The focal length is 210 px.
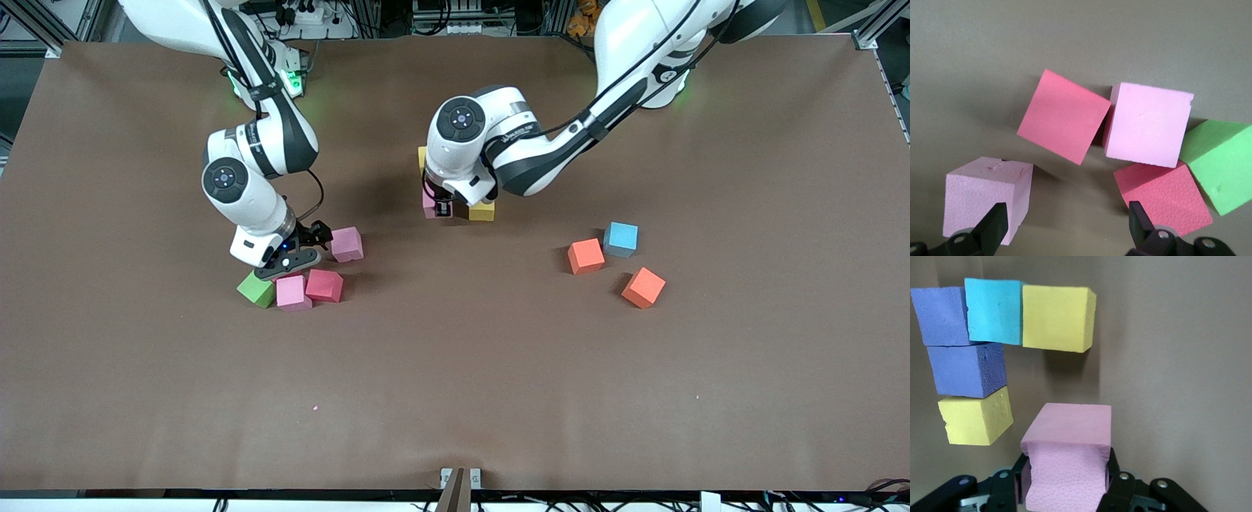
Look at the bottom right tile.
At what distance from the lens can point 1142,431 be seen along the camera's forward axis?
279 mm

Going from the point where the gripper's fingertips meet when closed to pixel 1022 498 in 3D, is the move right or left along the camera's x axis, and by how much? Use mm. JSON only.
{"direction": "left", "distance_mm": 26}

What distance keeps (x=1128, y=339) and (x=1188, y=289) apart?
3.22 inches

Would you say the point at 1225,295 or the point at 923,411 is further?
the point at 923,411

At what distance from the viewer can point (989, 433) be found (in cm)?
25.3

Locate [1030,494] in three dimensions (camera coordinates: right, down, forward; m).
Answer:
(-0.036, 0.076, 0.143)

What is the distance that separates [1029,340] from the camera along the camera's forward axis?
208 mm

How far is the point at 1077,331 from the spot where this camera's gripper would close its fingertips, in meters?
0.119

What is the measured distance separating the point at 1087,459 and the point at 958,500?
0.233ft

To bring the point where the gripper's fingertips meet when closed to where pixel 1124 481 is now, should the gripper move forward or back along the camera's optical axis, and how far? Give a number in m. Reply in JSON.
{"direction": "back", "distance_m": 0.053}

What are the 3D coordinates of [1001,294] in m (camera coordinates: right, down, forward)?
(-0.079, -0.090, 0.200)

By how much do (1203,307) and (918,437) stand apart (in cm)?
46.8

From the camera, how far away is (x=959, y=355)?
227 millimetres

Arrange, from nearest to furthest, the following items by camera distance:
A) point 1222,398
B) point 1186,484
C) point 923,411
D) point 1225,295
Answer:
point 1225,295 < point 1222,398 < point 1186,484 < point 923,411

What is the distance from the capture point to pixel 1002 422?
282mm

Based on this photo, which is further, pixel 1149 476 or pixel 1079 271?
pixel 1149 476

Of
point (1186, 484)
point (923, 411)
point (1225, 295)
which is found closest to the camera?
point (1225, 295)

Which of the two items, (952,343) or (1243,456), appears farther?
(1243,456)

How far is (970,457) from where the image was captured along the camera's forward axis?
345mm

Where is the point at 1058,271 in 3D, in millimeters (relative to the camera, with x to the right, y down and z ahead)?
(-28, -134, 240)

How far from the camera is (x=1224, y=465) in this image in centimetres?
27.4

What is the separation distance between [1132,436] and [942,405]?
0.246 meters

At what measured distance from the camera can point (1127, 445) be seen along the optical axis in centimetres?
28.9

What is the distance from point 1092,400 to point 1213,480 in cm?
20.1

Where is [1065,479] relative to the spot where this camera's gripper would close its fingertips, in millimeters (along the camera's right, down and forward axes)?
(-1, 0, -28)

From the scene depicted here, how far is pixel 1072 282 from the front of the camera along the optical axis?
0.789 feet

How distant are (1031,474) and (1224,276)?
26.4 cm
